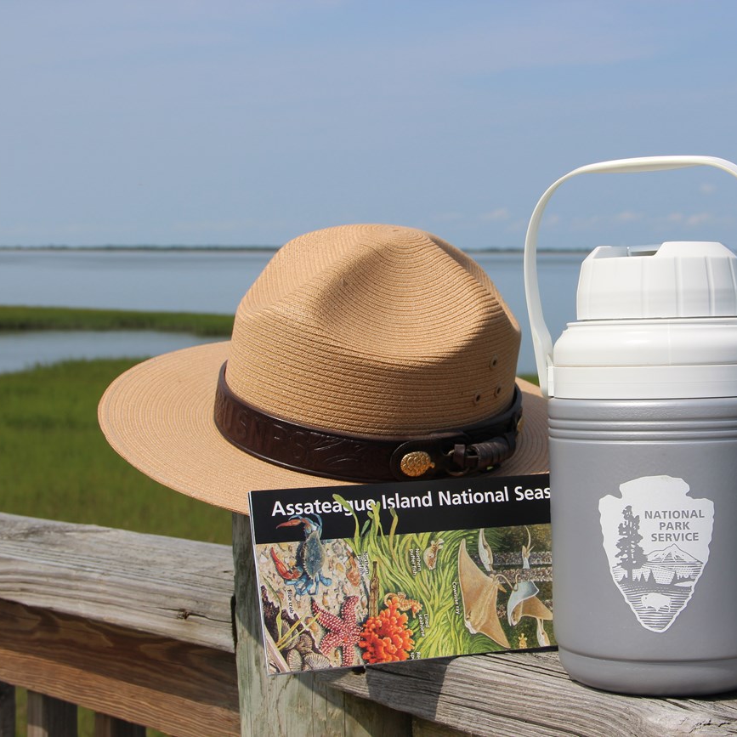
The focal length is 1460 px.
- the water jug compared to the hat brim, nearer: the water jug
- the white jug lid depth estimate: 0.770 meters
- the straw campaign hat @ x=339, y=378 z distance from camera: 0.877 meters
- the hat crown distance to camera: 0.903 meters
